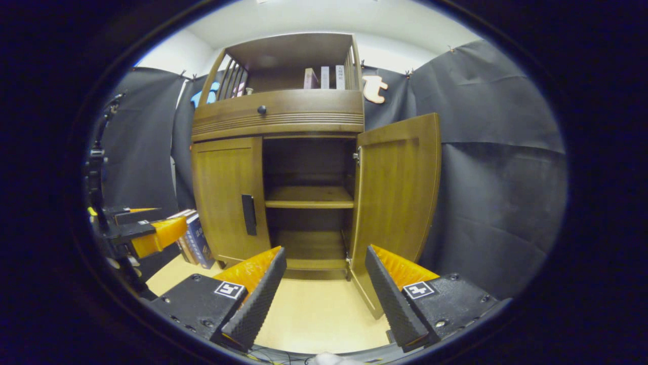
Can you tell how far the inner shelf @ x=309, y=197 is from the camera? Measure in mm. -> 526 millimetres
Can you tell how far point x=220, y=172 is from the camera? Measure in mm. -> 412 millimetres
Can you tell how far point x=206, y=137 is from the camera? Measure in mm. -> 379 millimetres
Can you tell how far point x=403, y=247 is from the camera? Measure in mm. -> 225 millimetres
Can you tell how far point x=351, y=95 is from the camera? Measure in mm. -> 391 millimetres
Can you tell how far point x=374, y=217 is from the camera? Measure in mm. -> 339 millimetres
